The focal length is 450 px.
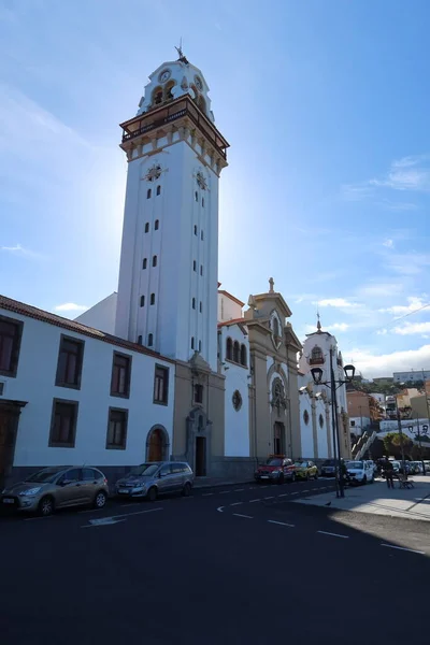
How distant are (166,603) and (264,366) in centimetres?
3773

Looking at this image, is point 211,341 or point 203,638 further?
point 211,341

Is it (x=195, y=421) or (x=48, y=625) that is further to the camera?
(x=195, y=421)

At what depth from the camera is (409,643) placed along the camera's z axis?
177 inches

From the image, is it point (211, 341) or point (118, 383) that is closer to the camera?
point (118, 383)

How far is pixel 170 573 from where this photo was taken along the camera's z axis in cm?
687

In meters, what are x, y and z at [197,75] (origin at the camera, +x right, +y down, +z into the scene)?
(-1.59, -22.11, 40.47)

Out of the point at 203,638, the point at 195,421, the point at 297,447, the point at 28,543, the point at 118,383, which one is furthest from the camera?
the point at 297,447

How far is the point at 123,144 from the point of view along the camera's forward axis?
38562 mm

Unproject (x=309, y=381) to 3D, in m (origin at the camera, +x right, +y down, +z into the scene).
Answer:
(12.13, 7.55, 58.22)

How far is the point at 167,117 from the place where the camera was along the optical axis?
3653 centimetres

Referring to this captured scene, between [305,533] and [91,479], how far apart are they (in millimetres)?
7791

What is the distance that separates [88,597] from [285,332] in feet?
145

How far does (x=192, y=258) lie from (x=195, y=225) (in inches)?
116

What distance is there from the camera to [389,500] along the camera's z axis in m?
19.2

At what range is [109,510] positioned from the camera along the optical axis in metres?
15.0

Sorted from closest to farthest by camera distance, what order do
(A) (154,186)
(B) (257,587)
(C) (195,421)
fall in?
(B) (257,587), (C) (195,421), (A) (154,186)

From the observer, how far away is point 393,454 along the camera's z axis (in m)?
70.7

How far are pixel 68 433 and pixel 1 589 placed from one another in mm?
15777

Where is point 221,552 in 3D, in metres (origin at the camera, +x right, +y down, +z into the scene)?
(0.13, 4.36, 8.57)

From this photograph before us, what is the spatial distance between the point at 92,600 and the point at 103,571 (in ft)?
4.62

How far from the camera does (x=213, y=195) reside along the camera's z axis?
1516 inches

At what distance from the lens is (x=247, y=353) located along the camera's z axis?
39.5 metres
